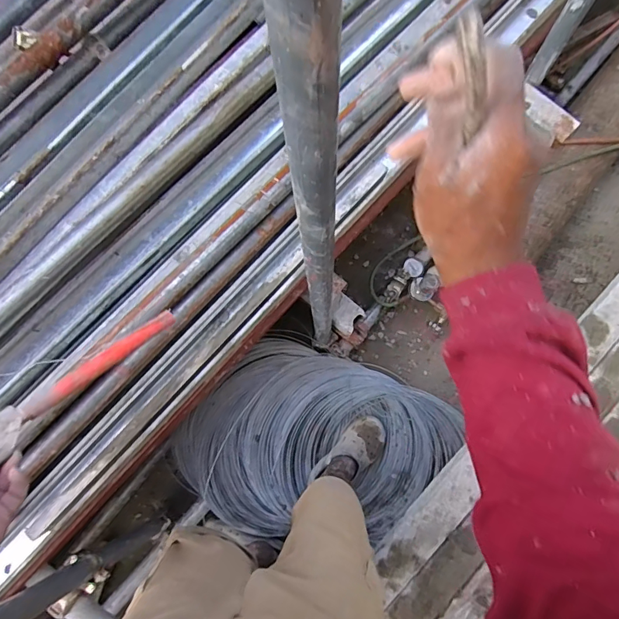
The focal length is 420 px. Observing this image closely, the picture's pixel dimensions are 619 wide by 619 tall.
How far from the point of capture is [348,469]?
3.973ft

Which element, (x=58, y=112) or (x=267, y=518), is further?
(x=267, y=518)

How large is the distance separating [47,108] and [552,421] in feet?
3.556

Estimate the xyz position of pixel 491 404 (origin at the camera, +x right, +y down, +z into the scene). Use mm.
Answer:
(118, 62, 272)

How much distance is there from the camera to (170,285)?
2.646ft

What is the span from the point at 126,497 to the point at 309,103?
137.0 centimetres

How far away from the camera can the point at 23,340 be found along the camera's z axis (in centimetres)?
84.8

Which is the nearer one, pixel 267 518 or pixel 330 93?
pixel 330 93

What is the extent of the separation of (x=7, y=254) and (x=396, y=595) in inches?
39.24

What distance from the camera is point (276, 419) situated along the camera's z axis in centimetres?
122.3

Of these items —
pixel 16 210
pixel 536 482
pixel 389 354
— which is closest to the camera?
pixel 536 482

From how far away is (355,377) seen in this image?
1.282m

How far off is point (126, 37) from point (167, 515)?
1.249 m

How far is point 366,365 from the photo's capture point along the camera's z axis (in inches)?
51.91

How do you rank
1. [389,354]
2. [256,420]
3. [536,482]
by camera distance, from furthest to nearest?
[389,354], [256,420], [536,482]

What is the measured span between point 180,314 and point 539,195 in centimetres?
111.1

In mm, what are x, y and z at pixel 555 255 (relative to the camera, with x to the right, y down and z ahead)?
(855, -188, 1471)

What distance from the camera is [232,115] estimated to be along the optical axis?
868 mm

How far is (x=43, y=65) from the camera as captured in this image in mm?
847

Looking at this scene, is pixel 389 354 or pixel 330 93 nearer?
pixel 330 93

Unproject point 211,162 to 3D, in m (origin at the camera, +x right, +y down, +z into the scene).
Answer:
(-0.212, -0.319, 0.917)

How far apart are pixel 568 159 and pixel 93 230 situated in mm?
1346

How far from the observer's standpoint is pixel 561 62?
1.556 meters
